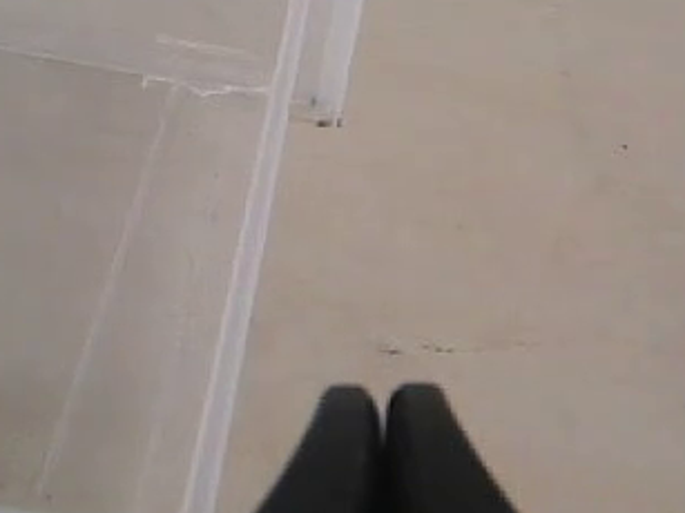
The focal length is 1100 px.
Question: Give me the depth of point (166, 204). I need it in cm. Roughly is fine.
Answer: 37 cm.

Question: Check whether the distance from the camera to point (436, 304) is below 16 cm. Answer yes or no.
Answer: No.

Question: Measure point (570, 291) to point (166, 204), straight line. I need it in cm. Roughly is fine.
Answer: 14 cm.

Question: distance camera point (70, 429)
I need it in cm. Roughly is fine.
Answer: 30 cm.

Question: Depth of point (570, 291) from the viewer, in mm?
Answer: 373 mm.

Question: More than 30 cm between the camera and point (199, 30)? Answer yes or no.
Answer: Yes.

